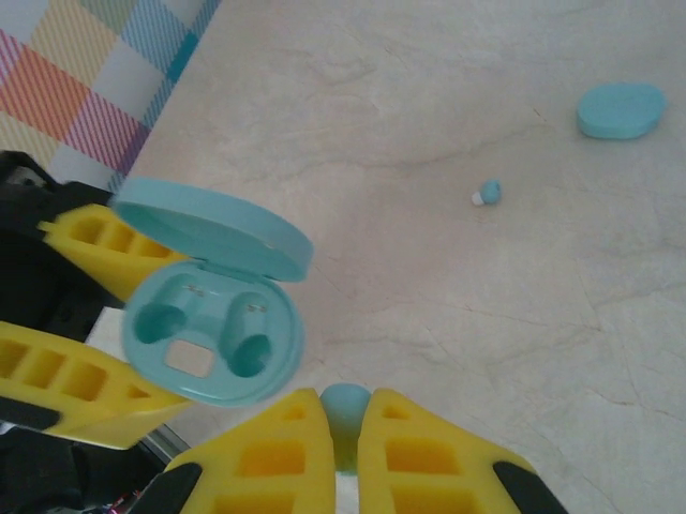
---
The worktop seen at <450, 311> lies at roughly 37.0 cm from the camera.
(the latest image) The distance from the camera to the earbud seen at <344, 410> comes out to 8.2 cm.
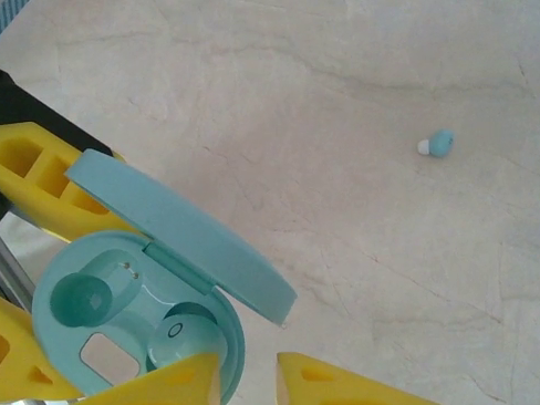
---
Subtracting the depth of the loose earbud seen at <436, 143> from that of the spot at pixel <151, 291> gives -24.6 cm.
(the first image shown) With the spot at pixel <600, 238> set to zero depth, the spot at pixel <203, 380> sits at -21.5 cm.
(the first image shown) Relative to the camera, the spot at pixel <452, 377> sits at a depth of 35.4 cm.
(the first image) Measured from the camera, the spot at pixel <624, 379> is 30.4 cm away.
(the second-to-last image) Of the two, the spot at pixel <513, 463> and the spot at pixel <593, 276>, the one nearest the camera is the spot at pixel <513, 463>.
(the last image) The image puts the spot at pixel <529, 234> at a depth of 33.7 cm.
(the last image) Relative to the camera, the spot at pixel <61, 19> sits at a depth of 51.7 cm.
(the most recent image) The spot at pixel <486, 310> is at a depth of 33.2 cm.
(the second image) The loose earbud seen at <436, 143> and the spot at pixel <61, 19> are 45.5 cm apart.
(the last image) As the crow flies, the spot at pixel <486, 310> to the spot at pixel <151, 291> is 29.8 cm.
